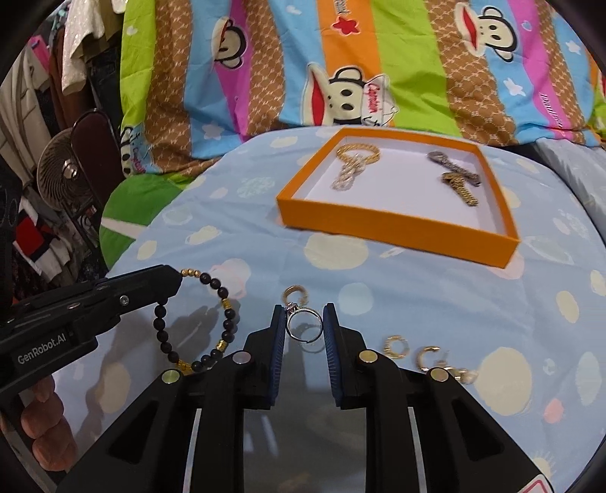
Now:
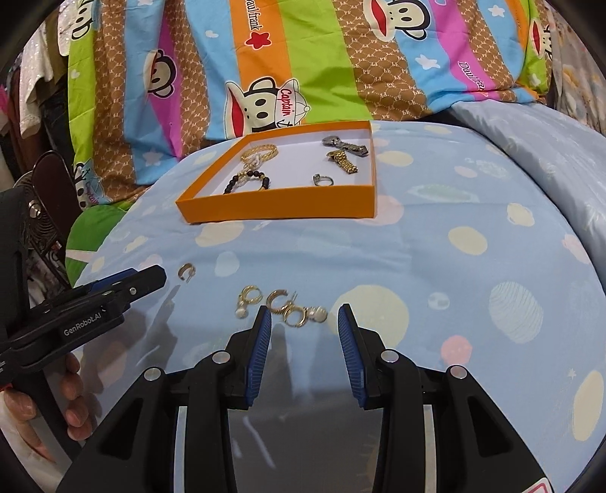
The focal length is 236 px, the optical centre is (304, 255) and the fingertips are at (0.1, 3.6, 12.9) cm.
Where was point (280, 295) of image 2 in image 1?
[429, 351]
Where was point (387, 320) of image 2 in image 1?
[517, 385]
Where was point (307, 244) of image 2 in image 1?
[452, 293]
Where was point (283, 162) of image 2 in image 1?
[389, 170]
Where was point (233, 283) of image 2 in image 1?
[368, 326]
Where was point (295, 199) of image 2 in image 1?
[431, 231]
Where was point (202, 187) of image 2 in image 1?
[301, 183]
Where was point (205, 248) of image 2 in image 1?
[323, 270]
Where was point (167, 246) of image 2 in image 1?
[258, 252]
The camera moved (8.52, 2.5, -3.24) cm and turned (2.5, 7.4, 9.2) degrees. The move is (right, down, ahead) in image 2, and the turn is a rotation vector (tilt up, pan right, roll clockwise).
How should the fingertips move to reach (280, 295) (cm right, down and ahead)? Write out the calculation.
In image 1: (429, 351)
Lens distortion: too large to triangulate
Estimated depth ~ 15.9 cm
Right of the camera = (x - centre x) * depth / focal length = (280 - 304) * 15.9 / 236 = -1.6 cm
Down from the camera = (y - centre y) * depth / focal length = (295 - 255) * 15.9 / 236 = 2.7 cm
From the fingertips = (right, down, depth) - fingertips = (-1.6, 2.7, 15.9) - (0.1, 3.6, 12.9) = (-1.7, -0.9, 3.0) cm
Would closing now pinch that exact spot? no
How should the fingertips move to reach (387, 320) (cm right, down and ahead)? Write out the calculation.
In image 1: (517, 385)
Lens distortion: too large to triangulate
Estimated depth ~ 13.0 cm
Right of the camera ~ 4.9 cm
Down from the camera ~ 3.9 cm
From the fingertips = (right, down, depth) - fingertips = (4.9, 3.9, 13.0) - (0.1, 3.6, 12.9) = (4.8, 0.3, 0.1) cm
Would closing now pinch that exact spot? maybe
